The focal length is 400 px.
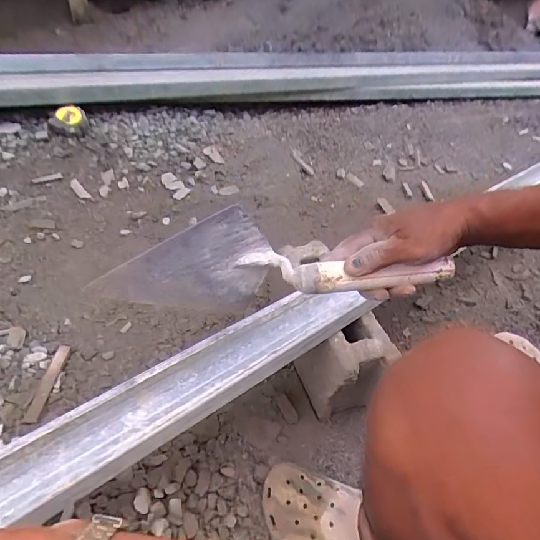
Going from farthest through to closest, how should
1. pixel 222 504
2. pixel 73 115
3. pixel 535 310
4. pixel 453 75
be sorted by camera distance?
pixel 453 75 > pixel 73 115 > pixel 535 310 > pixel 222 504

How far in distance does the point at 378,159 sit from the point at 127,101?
820 mm

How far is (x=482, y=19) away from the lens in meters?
2.306

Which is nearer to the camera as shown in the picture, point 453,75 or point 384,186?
point 384,186

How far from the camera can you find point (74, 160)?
1050 millimetres

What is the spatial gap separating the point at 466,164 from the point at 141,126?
3.692 ft

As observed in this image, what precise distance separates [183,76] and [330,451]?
44.72 inches

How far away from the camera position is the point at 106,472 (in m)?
0.417

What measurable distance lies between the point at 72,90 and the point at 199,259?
0.995 meters

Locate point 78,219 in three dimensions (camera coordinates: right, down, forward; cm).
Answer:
(-46.7, -12.4, 97.8)

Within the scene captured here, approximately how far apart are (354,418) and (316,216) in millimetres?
593

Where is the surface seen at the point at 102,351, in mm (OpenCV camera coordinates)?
(-326, 159, 779)

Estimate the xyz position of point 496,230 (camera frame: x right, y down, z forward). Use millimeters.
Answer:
(222, -39, 392)

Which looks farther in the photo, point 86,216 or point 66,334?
point 86,216

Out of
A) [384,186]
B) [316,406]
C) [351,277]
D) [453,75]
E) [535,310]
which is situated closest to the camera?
[351,277]

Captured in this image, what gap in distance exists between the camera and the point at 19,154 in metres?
1.058

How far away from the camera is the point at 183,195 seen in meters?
1.100

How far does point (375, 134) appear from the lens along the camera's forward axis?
1.454 meters

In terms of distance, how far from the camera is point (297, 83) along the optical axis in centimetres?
144.8

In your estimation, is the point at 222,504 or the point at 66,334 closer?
the point at 222,504

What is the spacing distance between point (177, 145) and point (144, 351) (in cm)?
66.1

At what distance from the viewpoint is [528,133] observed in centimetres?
164.3

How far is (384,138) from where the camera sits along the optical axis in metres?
1.453
